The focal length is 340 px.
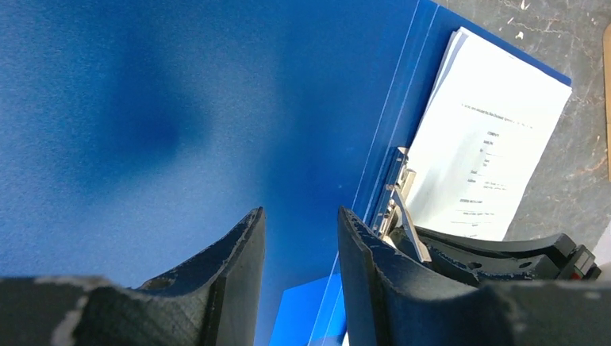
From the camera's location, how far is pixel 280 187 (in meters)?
0.234

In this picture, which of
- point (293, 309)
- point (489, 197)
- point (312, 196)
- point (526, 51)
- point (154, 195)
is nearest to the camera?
point (154, 195)

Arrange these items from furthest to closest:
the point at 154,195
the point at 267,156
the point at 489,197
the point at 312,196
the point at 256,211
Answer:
the point at 489,197 > the point at 312,196 > the point at 267,156 > the point at 154,195 > the point at 256,211

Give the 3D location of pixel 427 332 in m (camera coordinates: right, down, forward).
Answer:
(0.017, 0.023, 0.049)

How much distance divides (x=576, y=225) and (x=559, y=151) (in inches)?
7.83

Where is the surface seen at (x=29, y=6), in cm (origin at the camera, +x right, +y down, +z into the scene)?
(-11.4, -6.9, 14.1)

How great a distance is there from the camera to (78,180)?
0.173 metres

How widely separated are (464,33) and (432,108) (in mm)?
60

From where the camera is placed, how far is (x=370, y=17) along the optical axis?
0.220 m

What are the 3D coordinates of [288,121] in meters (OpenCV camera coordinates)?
(-0.011, -0.032, 0.218)

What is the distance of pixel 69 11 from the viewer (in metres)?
0.147

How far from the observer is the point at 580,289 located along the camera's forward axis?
0.033m

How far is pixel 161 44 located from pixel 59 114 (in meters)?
0.057

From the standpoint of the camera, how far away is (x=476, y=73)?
287 mm

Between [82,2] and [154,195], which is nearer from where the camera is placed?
[82,2]

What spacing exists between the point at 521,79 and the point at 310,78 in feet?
0.749

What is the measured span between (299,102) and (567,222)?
0.509 metres

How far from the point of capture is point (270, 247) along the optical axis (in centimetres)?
24.9

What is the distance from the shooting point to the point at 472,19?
10.44 inches

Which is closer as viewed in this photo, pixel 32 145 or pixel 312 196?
pixel 32 145

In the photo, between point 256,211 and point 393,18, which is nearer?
point 256,211

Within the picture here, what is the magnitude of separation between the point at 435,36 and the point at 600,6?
0.764 feet

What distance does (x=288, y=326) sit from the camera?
0.946ft
